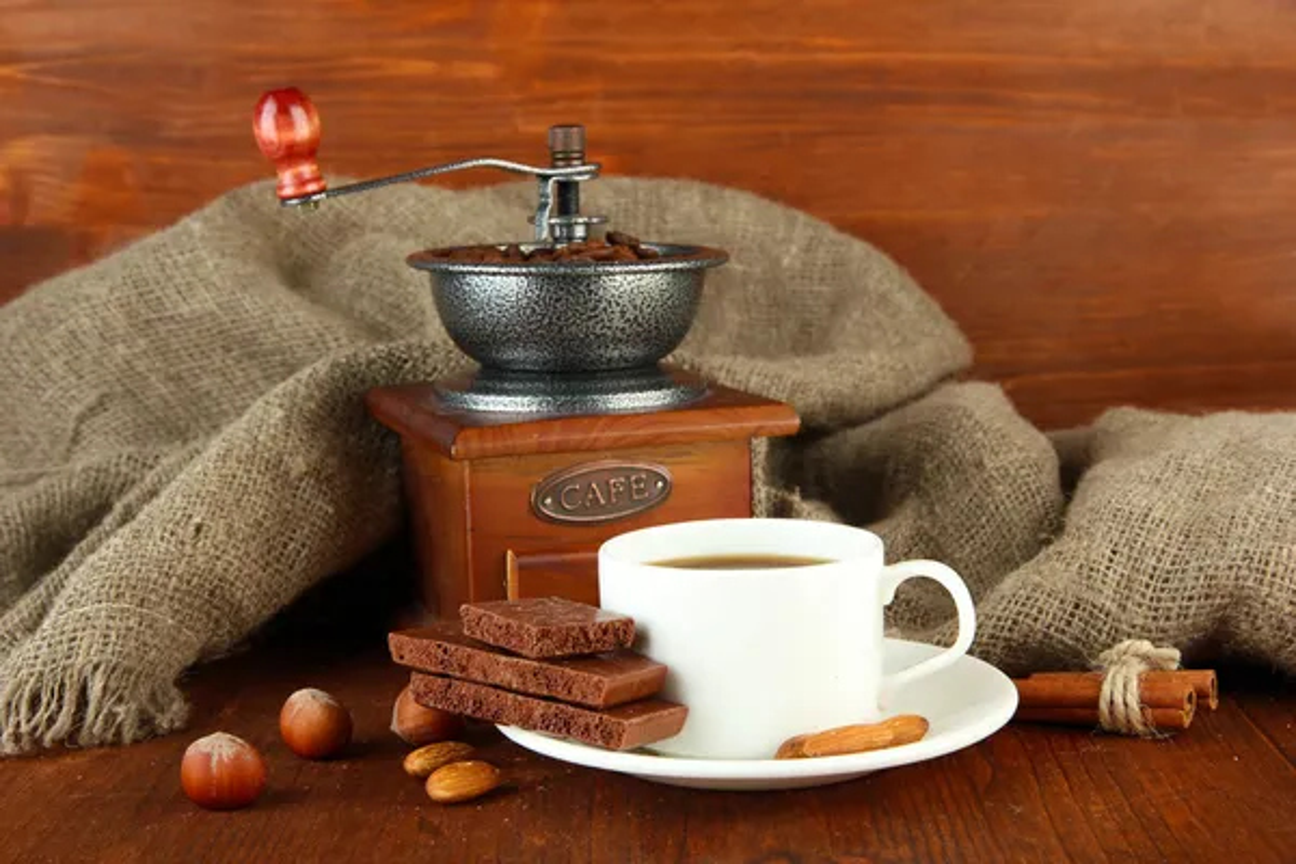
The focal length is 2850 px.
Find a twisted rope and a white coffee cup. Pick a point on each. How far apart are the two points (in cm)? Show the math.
Twisted rope: at (1126, 685), depth ≈ 84.3 cm
White coffee cup: at (767, 627), depth ≈ 77.4 cm
Offset across the image ≈ 11.1 cm
Depth offset = 84.3 - 77.4 = 6.9 cm
Total distance = sqrt(offset across the image^2 + depth offset^2) = sqrt(11.1^2 + 6.9^2) = 13.1 cm
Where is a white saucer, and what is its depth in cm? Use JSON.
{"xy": [932, 696], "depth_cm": 82.1}
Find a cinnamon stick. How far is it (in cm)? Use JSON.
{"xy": [1091, 690], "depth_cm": 84.8}
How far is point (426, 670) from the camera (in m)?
0.799
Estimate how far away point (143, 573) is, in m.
0.906
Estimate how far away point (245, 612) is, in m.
0.936
